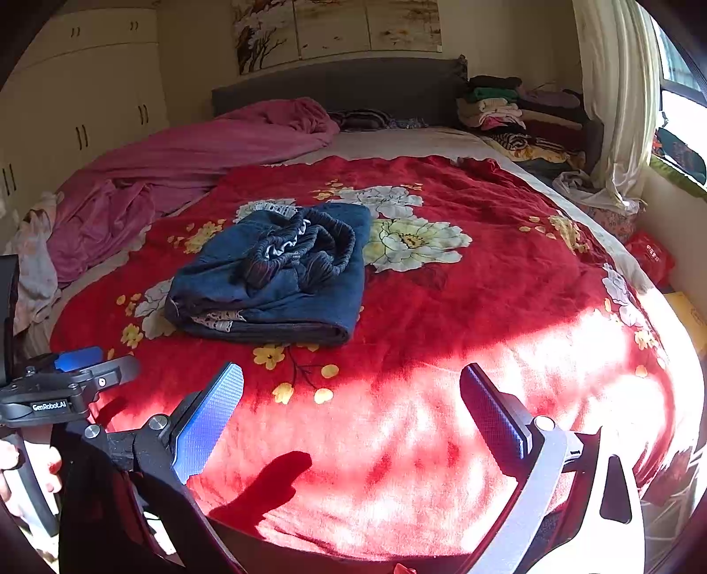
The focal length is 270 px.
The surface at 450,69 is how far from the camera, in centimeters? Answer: 146.8 centimeters
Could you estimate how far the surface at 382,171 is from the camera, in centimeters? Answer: 59.4 centimeters
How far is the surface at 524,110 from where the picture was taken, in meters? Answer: 1.193 meters
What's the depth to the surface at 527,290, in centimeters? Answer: 23.4 centimeters
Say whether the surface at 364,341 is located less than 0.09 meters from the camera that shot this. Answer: no
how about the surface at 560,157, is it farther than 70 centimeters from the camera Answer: yes
